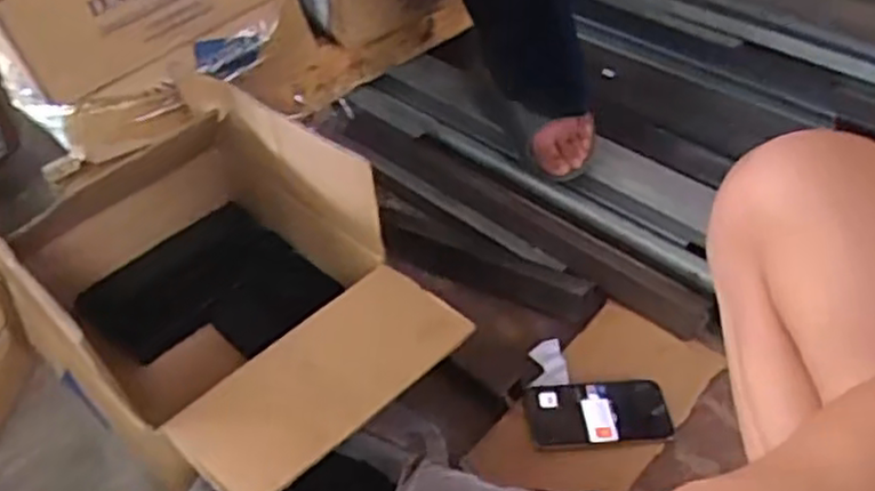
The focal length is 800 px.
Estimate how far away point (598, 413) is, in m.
0.81
